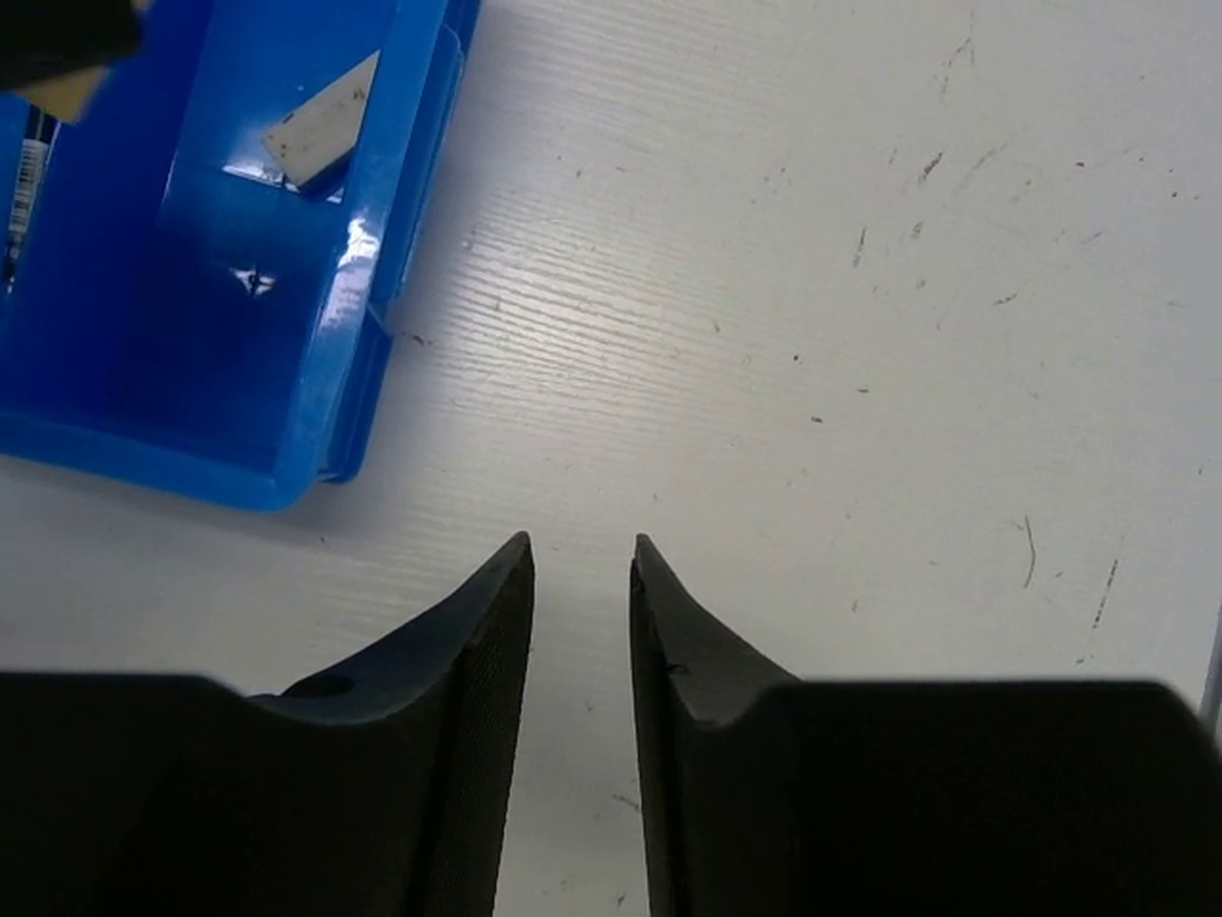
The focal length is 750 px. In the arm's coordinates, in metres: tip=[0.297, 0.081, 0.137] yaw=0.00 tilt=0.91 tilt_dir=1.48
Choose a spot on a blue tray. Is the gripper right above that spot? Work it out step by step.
Blue tray: pixel (197, 339)
Where the gripper would land: (554, 521)
Offset right in the image: about -0.123 m
Offset up in the image: about 0.062 m
Image right, in the arm's axes = (cos(yaw), sin(yaw)) = (cos(0.00), sin(0.00)) = (1.000, 0.000)
Image up, in the arm's axes = (-sin(yaw), cos(yaw)) = (0.000, 1.000)
Move = offset right * image right + offset up * image up = -0.123 * (1.000, 0.000) + 0.062 * (0.000, 1.000) = (-0.123, 0.062) m
Target = tip + move = (0.297, 0.081) + (-0.123, 0.062) = (0.174, 0.143) m
Length of the move = sqrt((-0.123)^2 + 0.062^2) = 0.138 m
Lined up (within 0.02 m)? 0.138 >= 0.02, so no
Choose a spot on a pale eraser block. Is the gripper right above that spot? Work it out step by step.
Pale eraser block: pixel (319, 132)
Where the gripper would land: (554, 521)
Offset right in the image: about -0.080 m
Offset up in the image: about 0.129 m
Image right, in the arm's axes = (cos(yaw), sin(yaw)) = (cos(0.00), sin(0.00)) = (1.000, 0.000)
Image up, in the arm's axes = (-sin(yaw), cos(yaw)) = (0.000, 1.000)
Move = offset right * image right + offset up * image up = -0.080 * (1.000, 0.000) + 0.129 * (0.000, 1.000) = (-0.080, 0.129) m
Target = tip + move = (0.297, 0.081) + (-0.080, 0.129) = (0.217, 0.210) m
Length of the move = sqrt((-0.080)^2 + 0.129^2) = 0.152 m
Lined up (within 0.02 m)? 0.152 >= 0.02, so no
